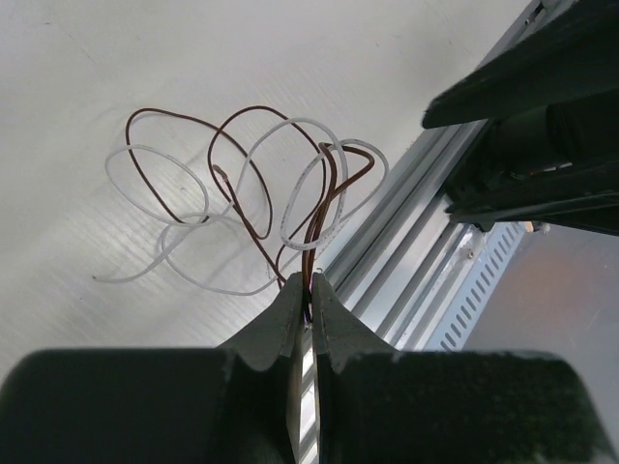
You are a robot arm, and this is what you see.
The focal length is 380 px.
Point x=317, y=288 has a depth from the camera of 12.3 centimeters.
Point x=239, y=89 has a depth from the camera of 27.4 centimeters.
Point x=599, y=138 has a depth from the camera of 29.9 centimeters.
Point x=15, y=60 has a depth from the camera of 21.0 centimeters.
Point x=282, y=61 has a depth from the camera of 29.4 centimeters.
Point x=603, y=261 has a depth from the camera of 50.0 centimeters.
